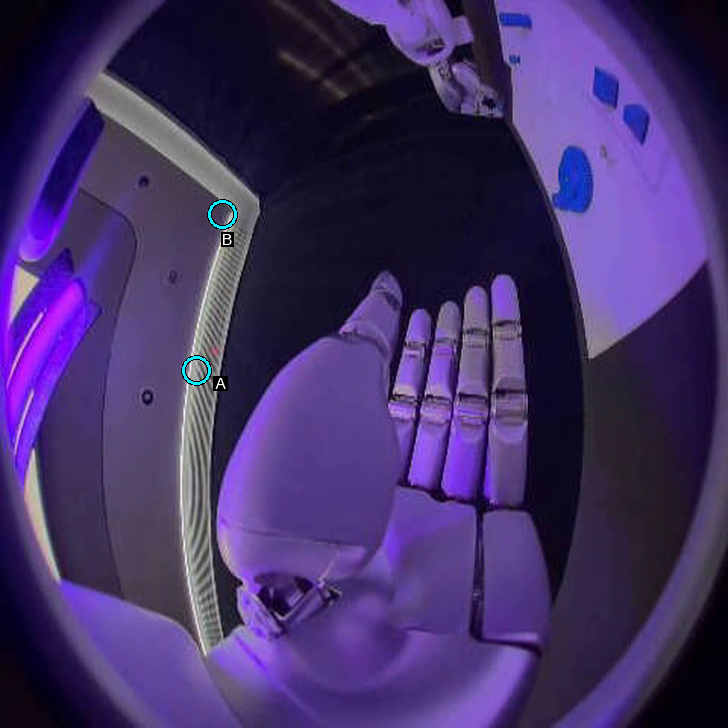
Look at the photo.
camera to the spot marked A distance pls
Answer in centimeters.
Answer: 108.1 centimeters
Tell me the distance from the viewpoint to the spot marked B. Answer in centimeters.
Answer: 119.1 centimeters
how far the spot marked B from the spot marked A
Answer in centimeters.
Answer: 96.6 centimeters
